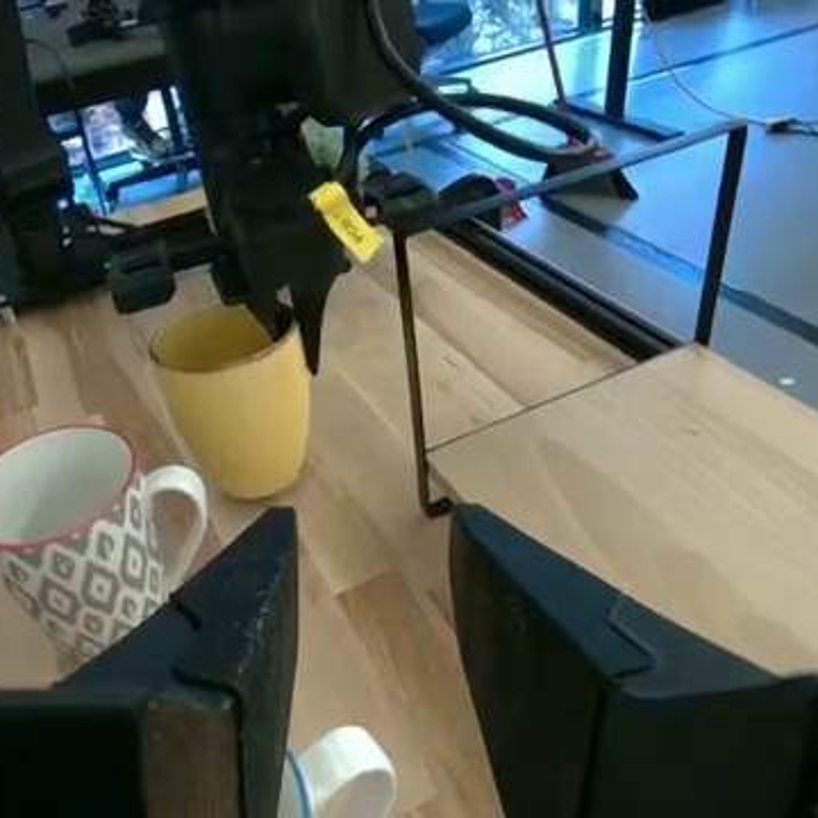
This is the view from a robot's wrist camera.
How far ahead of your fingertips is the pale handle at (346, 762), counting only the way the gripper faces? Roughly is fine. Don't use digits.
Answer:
Eighty-three millimetres.
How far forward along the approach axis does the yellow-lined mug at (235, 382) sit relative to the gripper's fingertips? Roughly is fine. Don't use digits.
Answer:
Two hundred eighty-one millimetres.
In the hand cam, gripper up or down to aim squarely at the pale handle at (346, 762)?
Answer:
Down.
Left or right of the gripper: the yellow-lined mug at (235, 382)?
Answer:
Left.
